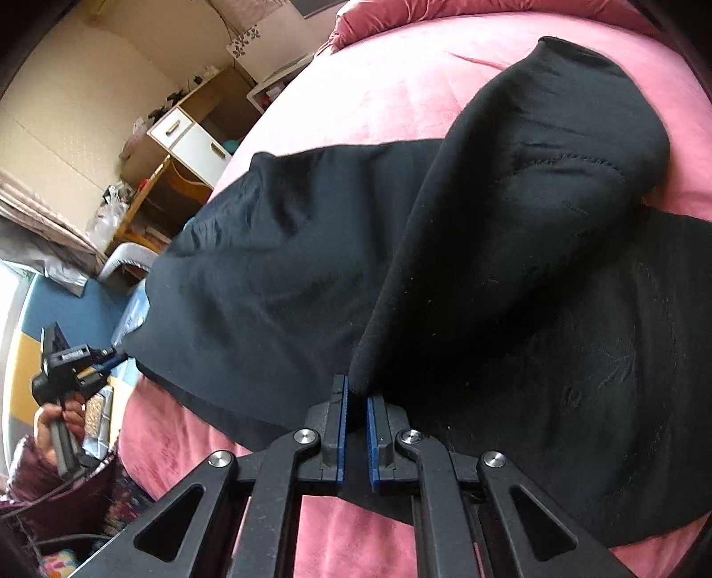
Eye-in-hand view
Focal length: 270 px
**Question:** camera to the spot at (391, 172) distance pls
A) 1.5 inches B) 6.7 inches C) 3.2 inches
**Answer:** B) 6.7 inches

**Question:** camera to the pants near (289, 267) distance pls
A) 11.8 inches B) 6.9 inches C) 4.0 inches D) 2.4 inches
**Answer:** B) 6.9 inches

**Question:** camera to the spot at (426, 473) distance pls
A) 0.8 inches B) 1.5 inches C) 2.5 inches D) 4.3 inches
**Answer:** C) 2.5 inches

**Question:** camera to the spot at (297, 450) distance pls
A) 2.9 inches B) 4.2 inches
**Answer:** A) 2.9 inches

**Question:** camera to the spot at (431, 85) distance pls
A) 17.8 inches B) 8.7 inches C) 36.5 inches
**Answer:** B) 8.7 inches

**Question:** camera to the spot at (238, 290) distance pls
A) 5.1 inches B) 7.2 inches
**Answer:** B) 7.2 inches

